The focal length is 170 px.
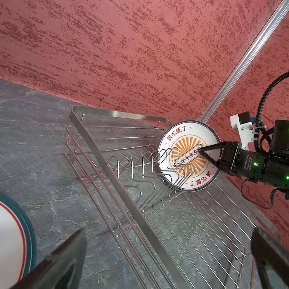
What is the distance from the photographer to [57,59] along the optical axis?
0.48 metres

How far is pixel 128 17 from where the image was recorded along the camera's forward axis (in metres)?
0.47

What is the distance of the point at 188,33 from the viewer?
0.56m

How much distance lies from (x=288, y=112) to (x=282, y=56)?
0.24m

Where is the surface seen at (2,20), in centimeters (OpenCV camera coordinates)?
(-29.7, -24.9, 40.3)

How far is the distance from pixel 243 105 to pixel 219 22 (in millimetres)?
357

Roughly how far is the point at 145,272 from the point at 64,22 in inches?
20.86

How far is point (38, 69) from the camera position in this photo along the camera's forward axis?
1.591 ft

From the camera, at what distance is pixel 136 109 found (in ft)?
2.25

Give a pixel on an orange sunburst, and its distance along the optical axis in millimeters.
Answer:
(186, 148), 447 millimeters

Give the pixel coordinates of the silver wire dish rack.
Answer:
(113,175)

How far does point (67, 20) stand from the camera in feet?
1.43

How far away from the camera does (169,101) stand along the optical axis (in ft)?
2.37

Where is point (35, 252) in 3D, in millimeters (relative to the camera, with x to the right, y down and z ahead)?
(-116, 110, 202)

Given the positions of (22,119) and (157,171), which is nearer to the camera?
(22,119)

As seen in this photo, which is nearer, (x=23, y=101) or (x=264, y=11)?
(x=23, y=101)

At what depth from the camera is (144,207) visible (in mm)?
355

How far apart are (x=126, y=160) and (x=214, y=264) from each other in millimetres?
301

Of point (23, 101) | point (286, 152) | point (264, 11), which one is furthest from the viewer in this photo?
point (264, 11)
